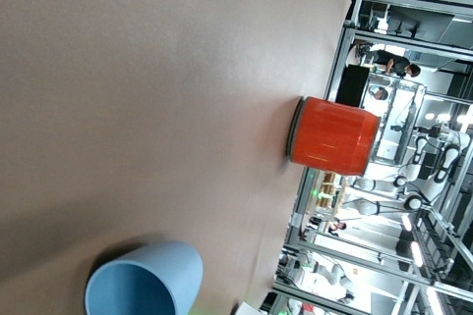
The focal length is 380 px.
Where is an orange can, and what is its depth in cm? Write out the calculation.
Position in the image: (331, 135)
Endpoints: (324, 170), (339, 104)
Size in the image = sqrt((339 - 324)^2 + (170 - 104)^2) = 68 px
Actual size: about 17.4 cm
Depth = focal length * actual size / size in the image = 380 * 17.4 / 68 = 97.2 cm
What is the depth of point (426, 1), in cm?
126.1
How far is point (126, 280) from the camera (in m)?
0.304
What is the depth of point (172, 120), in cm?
35.5
